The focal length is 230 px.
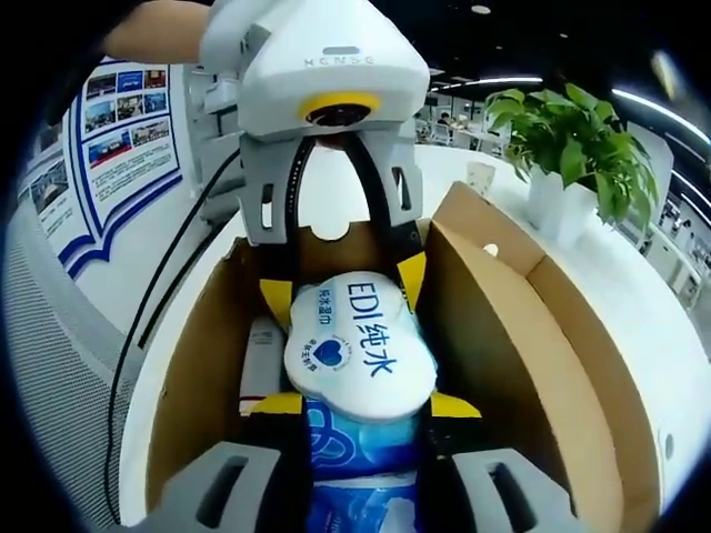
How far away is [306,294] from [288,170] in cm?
7.7

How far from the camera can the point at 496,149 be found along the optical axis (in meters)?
4.096

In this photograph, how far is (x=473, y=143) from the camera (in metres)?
4.331

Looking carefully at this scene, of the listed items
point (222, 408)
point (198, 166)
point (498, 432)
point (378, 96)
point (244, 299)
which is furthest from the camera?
point (198, 166)

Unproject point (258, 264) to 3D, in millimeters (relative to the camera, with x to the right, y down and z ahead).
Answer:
(-64, -12, 127)

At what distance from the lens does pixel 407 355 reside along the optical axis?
4.27 inches

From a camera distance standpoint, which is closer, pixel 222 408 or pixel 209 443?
pixel 209 443

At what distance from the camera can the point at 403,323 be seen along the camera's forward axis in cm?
12.9

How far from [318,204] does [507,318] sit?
40.4cm

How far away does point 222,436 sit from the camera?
0.311ft

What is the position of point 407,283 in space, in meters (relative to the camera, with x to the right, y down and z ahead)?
(0.026, -0.001, 0.152)

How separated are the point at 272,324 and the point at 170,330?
0.516 ft

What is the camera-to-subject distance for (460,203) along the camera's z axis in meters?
0.164

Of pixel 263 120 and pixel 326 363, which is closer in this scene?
pixel 263 120

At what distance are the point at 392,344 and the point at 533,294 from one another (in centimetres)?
17.1

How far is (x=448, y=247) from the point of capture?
0.145 m

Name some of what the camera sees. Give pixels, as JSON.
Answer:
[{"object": "white counter", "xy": [668, 333]}, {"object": "green potted plant", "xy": [578, 144]}]

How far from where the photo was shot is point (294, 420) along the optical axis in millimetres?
76
